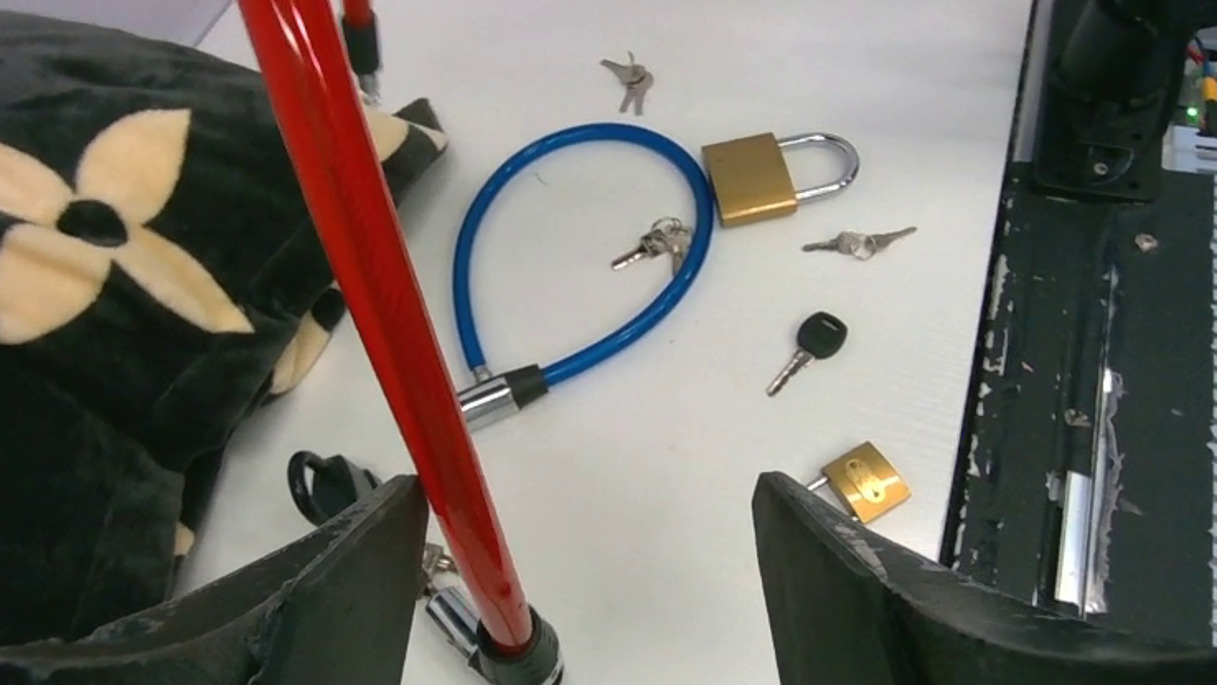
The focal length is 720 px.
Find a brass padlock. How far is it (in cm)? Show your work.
Location: (756, 193)
Opposite edges: (712, 187), (858, 157)
Apparent size = sqrt((858 - 712)**2 + (187 - 157)**2) = 149 px
Real size ~ 10.3 cm
Depth = focal length * real size / apparent size = 720 * 10.3 / 149 = 49.8 cm
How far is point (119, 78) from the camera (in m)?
0.394
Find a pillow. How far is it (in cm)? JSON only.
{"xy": [114, 301], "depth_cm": 36.7}
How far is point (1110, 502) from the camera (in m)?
0.361
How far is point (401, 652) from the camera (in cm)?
12.7
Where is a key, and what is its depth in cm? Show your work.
Location: (823, 329)
Opposite edges: (765, 391), (838, 318)
Apparent size = sqrt((838 - 765)**2 + (391 - 318)**2) = 103 px
Real size ~ 6.4 cm
Depth = focal length * real size / apparent size = 720 * 6.4 / 103 = 44.7 cm
